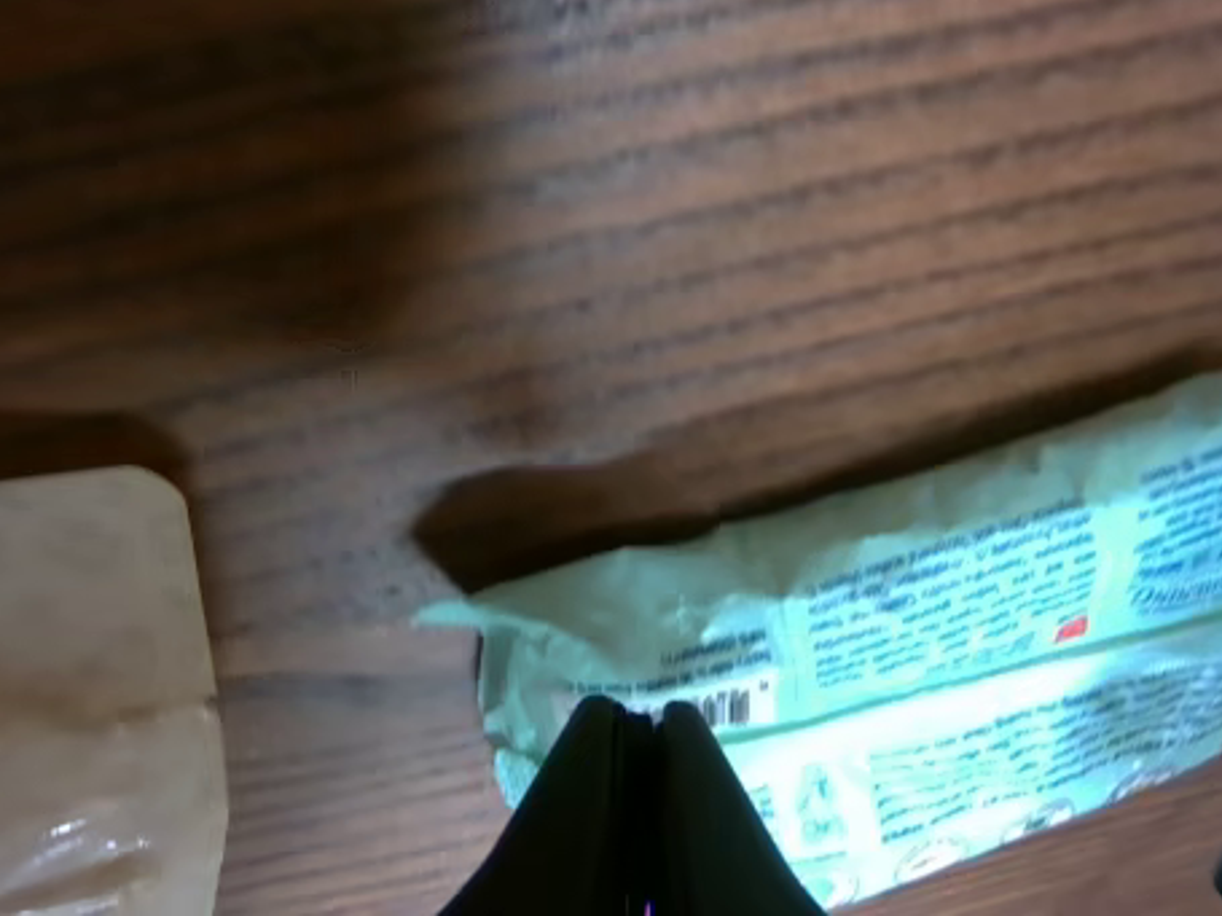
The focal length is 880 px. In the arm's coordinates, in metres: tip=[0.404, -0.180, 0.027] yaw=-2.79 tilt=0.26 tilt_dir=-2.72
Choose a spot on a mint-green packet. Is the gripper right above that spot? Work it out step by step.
Mint-green packet: at (965, 643)
Going straight down, the gripper lands at: (598, 655)
Gap right in the image ≈ 0.049 m
Gap up in the image ≈ -0.003 m
Image right, in the arm's axes = (cos(yaw), sin(yaw)) = (cos(-2.79), sin(-2.79)) = (-0.939, -0.344)
Image up, in the arm's axes = (-sin(yaw), cos(yaw)) = (0.344, -0.939)
Move = gap right × image right + gap up × image up = 0.049 × (-0.939, -0.344) + (-0.003) × (0.344, -0.939) = (-0.047, -0.014) m
Goal = tip + move = (0.404, -0.180) + (-0.047, -0.014) = (0.357, -0.194) m
Distance to move = √((-0.047)² + (-0.014)²) = 0.049 m
Lined up (within 0.02 m)? 0.049 ≥ 0.02, so no
